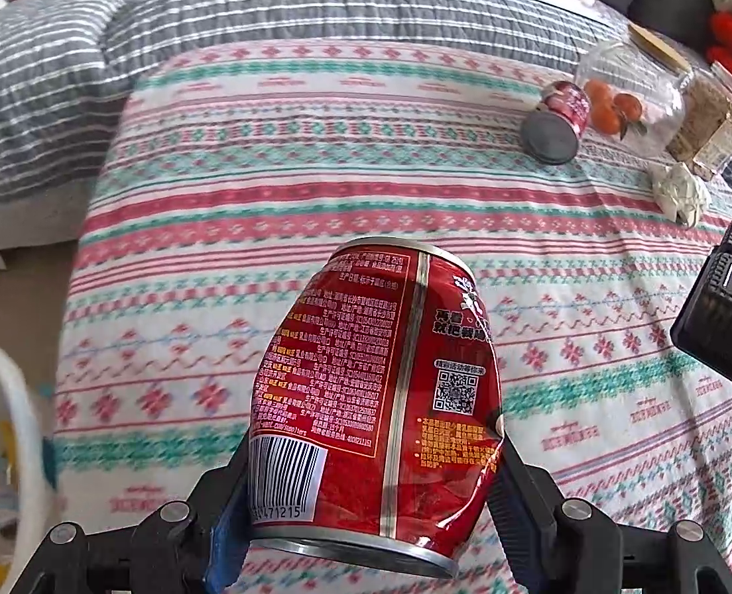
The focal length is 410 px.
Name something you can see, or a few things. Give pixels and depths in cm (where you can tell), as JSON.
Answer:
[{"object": "patterned tablecloth", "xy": [272, 251], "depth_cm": 22.0}, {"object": "dented red drink can", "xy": [384, 391], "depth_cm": 8.4}, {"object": "grey striped quilt", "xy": [26, 99]}]

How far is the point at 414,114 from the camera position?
307 mm

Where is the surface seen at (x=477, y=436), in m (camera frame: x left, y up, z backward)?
(-0.024, -0.030, -0.083)

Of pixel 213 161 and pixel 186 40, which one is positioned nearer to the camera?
pixel 213 161

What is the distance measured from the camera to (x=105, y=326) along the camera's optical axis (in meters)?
0.183

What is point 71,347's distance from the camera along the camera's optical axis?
0.579 feet

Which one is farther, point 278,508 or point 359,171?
point 359,171

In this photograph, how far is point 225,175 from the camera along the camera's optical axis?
244mm

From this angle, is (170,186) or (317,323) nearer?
(317,323)

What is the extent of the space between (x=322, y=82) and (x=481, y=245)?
198mm

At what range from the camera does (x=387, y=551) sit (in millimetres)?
69

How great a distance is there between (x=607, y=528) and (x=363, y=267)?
81 mm

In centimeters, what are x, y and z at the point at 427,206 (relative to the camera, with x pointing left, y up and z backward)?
(-3.9, 5.8, -25.4)

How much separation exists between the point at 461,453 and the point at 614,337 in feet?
0.661

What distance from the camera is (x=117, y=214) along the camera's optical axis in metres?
0.221

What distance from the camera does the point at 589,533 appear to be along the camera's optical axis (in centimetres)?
6.0

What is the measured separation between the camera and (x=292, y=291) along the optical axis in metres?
0.209
